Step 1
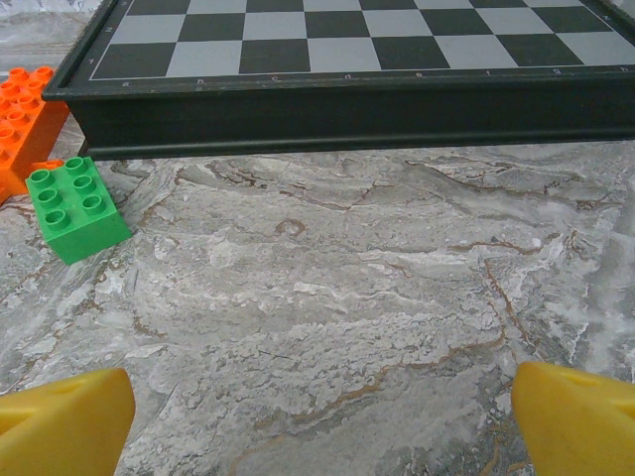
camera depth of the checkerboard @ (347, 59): 22.3 cm.
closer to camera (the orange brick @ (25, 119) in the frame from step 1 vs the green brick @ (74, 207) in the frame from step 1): The green brick.
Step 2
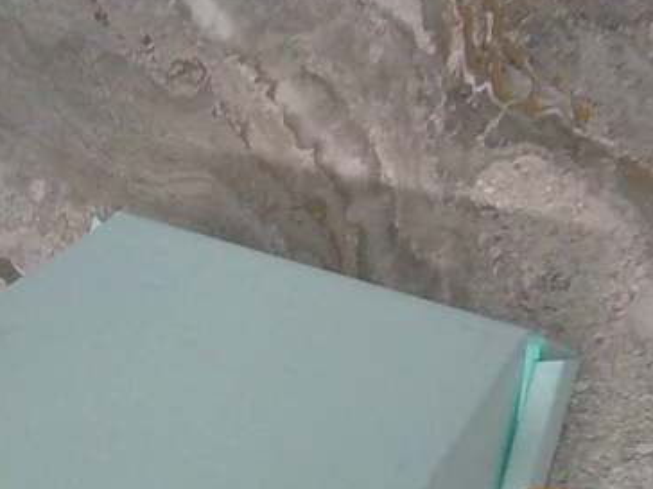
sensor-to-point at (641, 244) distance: 18.5 cm.
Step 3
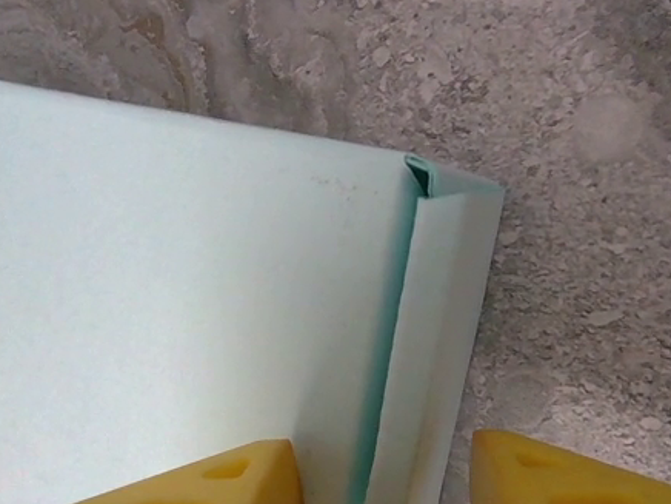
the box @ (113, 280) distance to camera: 11.2 cm.
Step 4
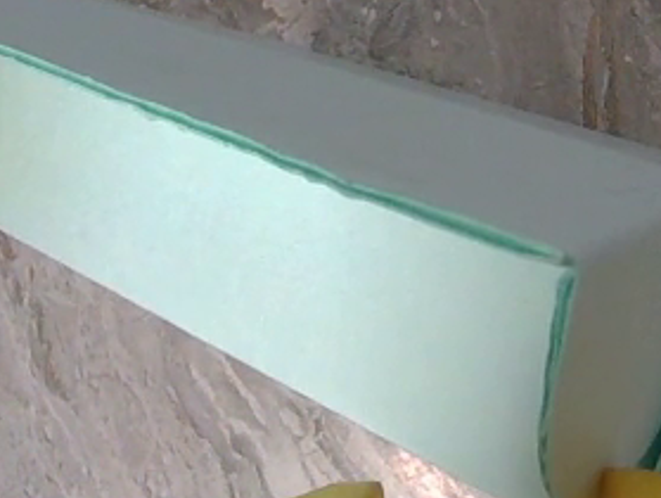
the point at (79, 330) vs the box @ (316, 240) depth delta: 20.9 cm.
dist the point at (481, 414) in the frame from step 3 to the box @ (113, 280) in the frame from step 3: 7.6 cm.
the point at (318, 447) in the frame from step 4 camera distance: 25.6 cm.
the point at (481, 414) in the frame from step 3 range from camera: 12.1 cm.
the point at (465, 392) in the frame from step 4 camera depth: 9.8 cm.
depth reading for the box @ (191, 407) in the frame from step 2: 16.0 cm.
